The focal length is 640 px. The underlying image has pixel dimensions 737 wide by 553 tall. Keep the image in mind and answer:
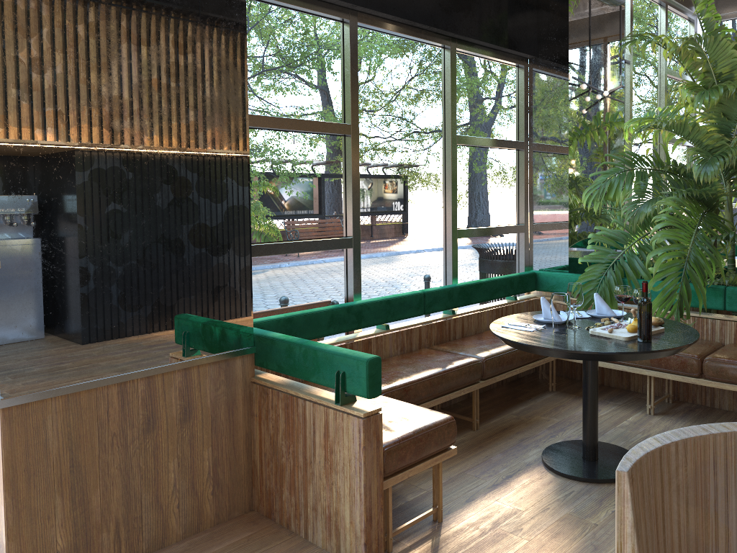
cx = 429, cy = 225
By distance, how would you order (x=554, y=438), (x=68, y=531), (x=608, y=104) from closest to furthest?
(x=68, y=531) → (x=554, y=438) → (x=608, y=104)

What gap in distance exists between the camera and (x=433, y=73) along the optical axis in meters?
4.59

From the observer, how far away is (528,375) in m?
5.24

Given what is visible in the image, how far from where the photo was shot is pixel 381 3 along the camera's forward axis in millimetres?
3991

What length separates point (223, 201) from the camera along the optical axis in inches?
114

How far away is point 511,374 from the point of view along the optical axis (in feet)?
13.8

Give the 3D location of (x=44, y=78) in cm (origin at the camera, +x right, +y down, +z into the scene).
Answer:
(-141, -54, 233)

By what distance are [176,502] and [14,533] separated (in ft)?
2.02

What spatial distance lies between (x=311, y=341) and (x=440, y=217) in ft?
6.72

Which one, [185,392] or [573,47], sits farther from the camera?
[573,47]

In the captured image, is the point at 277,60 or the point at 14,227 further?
the point at 277,60

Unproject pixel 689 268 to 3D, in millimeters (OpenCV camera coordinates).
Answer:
(1747, 287, 4286)

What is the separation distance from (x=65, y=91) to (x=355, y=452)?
1.77m

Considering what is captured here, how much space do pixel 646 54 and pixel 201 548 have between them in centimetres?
666

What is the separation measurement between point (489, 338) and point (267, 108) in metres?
2.18

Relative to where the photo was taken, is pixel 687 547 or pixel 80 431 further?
pixel 80 431

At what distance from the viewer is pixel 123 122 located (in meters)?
2.55

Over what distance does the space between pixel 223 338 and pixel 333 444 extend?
724mm

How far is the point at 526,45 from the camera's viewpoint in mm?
5216

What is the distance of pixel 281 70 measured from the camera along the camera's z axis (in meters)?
3.62

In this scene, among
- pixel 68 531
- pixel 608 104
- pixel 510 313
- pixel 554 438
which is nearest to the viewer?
pixel 68 531

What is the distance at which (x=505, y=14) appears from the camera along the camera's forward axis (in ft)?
16.4

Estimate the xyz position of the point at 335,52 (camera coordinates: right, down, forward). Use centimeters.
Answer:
(-58, -105, 391)
